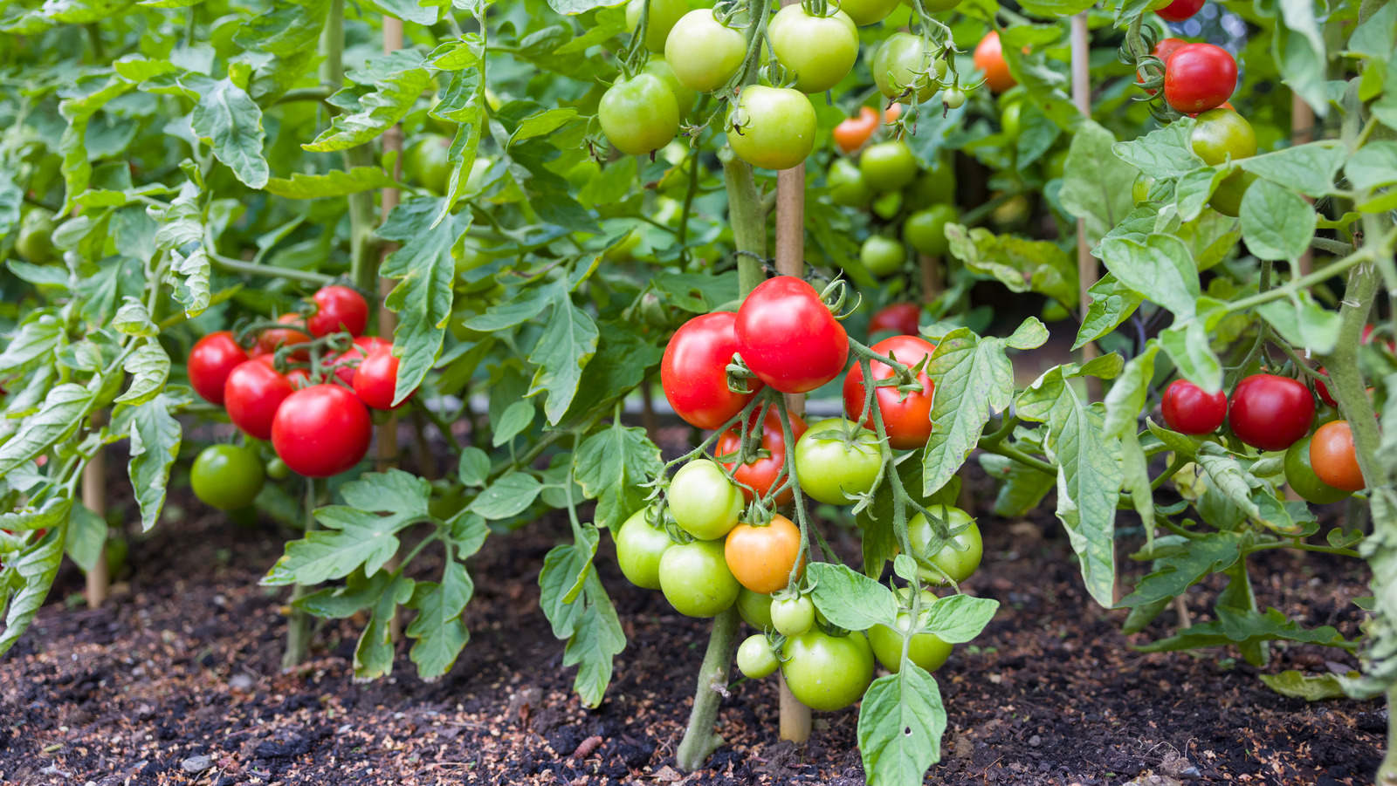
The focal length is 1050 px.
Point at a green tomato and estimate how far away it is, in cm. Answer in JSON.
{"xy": [828, 667], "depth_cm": 60.7}
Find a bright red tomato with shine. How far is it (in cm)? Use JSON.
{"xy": [791, 335], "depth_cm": 57.8}
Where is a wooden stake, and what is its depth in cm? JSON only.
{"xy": [98, 509], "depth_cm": 103.8}
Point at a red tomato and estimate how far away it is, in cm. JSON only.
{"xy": [703, 370], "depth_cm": 62.6}
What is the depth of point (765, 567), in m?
0.591
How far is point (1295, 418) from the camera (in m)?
0.655
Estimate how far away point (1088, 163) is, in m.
0.824
